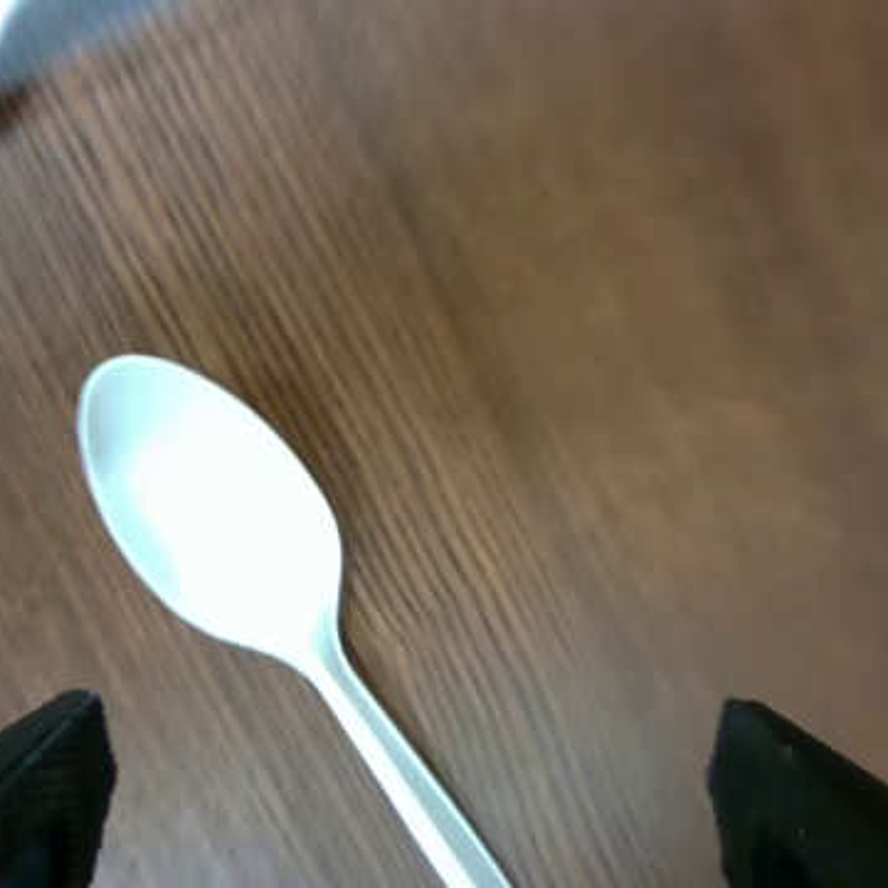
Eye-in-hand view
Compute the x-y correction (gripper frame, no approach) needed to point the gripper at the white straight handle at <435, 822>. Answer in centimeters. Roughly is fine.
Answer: 1 centimeter right and 7 centimeters down
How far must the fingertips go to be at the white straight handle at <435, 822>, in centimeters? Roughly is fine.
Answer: 8 centimeters
